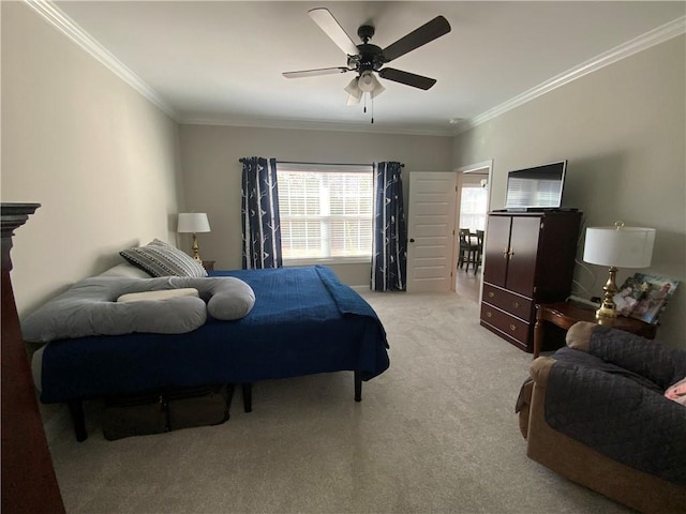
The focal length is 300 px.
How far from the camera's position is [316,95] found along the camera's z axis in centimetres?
322

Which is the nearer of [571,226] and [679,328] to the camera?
[679,328]

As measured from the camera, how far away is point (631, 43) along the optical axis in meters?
2.15

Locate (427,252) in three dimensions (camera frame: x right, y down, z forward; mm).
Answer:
(1345, -77, 4727)

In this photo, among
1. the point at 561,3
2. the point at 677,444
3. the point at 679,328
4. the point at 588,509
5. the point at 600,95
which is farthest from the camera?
the point at 600,95

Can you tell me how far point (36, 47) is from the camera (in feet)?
5.57

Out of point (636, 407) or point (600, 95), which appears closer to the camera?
point (636, 407)

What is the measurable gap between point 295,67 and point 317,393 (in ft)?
8.84

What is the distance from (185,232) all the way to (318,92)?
2.42m

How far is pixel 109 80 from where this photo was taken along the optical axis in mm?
2414

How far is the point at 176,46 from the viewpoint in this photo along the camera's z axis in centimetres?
221

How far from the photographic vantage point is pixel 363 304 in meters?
2.10

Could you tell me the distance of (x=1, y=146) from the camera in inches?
57.4

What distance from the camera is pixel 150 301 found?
1.66m

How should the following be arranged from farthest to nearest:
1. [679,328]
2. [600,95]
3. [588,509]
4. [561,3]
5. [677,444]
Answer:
1. [600,95]
2. [679,328]
3. [561,3]
4. [588,509]
5. [677,444]

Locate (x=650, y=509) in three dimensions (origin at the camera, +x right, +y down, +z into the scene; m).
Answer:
(1.28, 1.05, 1.23)

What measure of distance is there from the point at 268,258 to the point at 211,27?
2859mm

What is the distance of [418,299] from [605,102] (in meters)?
2.95

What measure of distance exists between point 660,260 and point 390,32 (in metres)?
2.54

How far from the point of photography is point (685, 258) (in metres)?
2.00

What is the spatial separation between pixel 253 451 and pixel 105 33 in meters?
2.90

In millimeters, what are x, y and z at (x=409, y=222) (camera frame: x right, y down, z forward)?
(1041, -542, 4598)

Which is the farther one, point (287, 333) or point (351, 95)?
point (351, 95)
